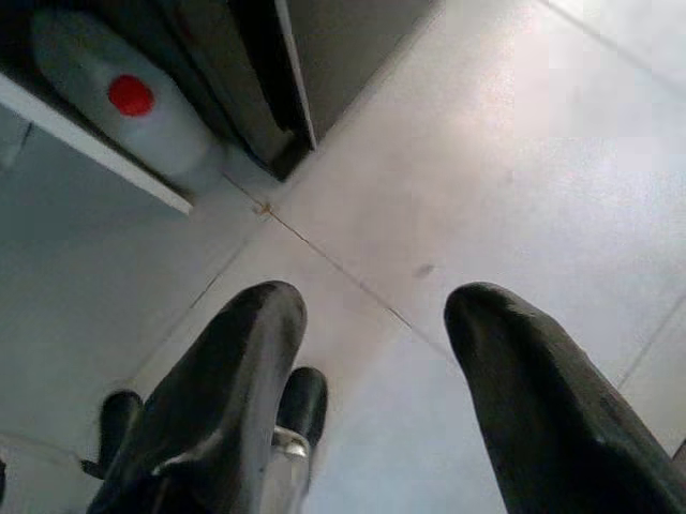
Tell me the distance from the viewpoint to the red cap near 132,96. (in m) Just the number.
0.486
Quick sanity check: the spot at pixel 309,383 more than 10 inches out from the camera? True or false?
True
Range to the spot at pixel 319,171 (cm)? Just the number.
69.9
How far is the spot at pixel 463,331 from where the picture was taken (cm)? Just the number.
9.7
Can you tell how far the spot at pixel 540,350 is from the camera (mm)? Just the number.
69
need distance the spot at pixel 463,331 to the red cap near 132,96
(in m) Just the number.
0.508
